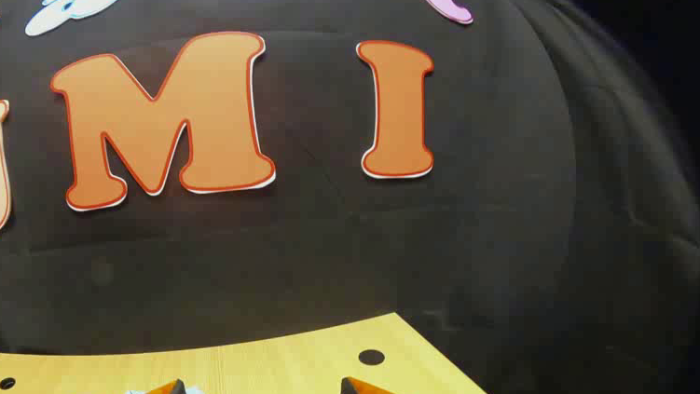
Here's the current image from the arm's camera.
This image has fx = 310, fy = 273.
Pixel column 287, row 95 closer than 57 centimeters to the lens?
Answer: yes
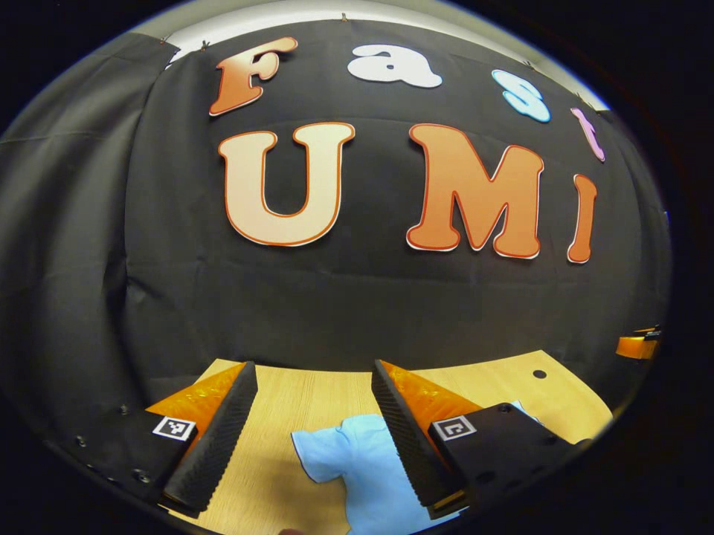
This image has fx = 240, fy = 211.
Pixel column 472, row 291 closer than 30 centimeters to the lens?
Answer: no
